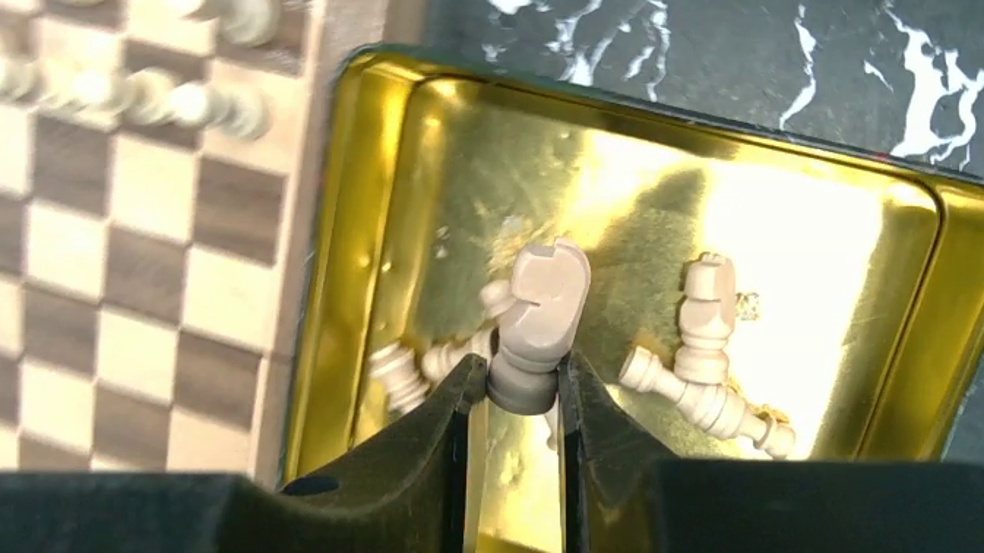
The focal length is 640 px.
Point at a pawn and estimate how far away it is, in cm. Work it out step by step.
Location: (206, 107)
Opposite edges: (168, 98), (268, 118)
Span in the image = √((268 - 168)² + (118 - 98)²) = 102 px
Physical span ≈ 2.7 cm
Distance from the camera = focal length · physical span / span in the image = 640 · 2.7 / 102 = 16.9 cm
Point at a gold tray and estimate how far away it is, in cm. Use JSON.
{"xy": [483, 163], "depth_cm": 20.4}
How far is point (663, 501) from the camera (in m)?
0.033
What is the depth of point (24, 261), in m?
0.216
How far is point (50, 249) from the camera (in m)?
0.213
